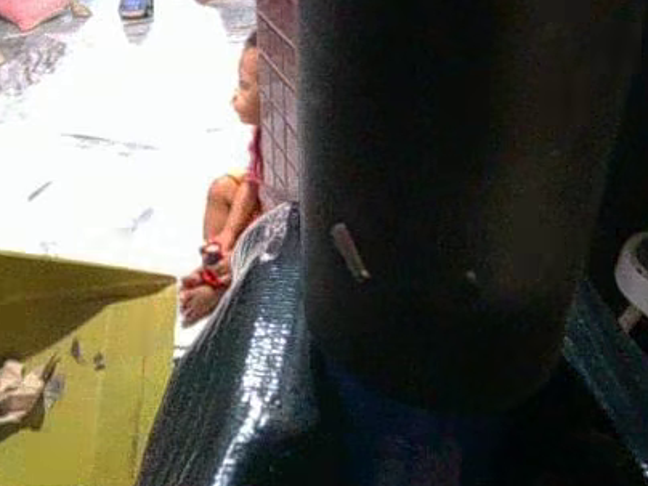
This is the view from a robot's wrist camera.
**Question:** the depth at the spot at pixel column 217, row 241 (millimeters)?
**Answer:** 1247 millimeters

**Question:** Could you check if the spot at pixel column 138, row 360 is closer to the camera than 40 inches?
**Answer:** Yes

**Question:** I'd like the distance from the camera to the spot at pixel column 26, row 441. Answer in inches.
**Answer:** 29.0 inches

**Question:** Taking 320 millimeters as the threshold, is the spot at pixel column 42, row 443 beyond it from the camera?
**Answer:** Yes

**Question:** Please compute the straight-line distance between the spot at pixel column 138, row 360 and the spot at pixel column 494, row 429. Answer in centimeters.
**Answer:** 79.4 centimeters

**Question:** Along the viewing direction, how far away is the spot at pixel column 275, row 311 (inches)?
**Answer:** 2.5 inches

